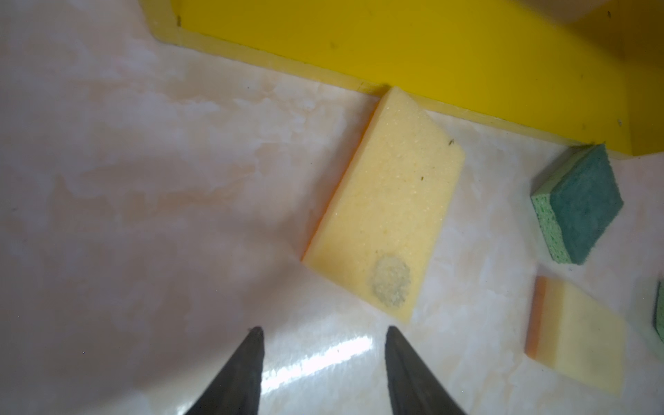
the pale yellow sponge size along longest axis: 111 millimeters
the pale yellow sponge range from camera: 132 millimeters
